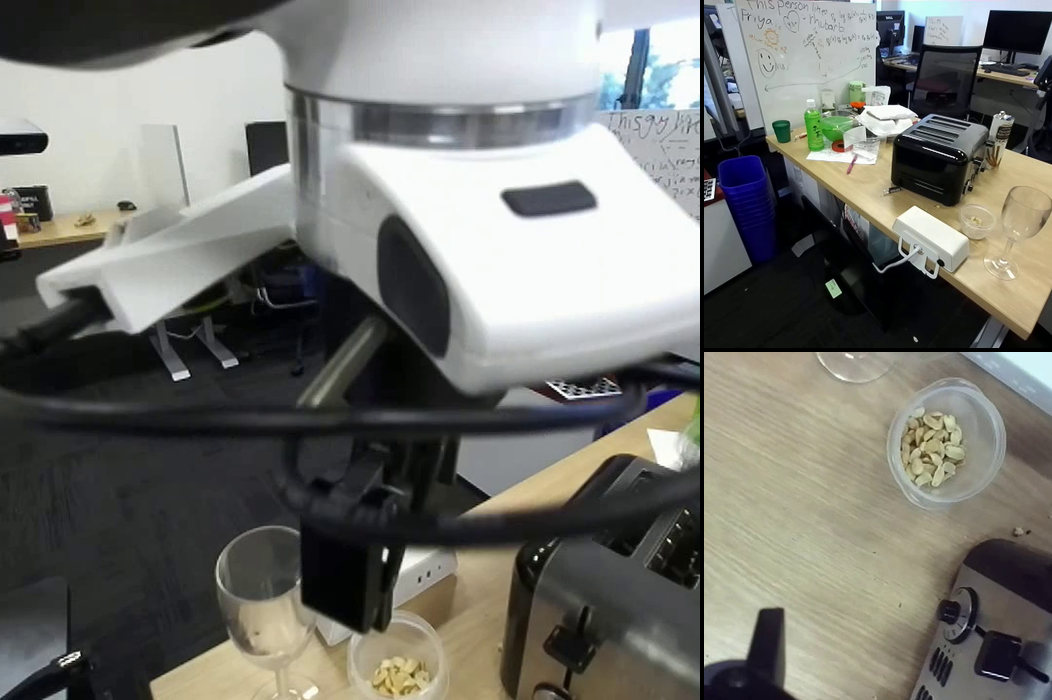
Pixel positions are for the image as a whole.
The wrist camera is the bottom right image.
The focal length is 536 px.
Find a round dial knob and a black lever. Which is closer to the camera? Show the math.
Round dial knob: at (952, 612), depth: about 46.7 cm
Black lever: at (998, 656), depth: about 38.2 cm
Comparison: 38.2 < 46.7
Closer: black lever
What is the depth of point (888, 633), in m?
0.526
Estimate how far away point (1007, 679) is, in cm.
38.7
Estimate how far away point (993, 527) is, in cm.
51.8
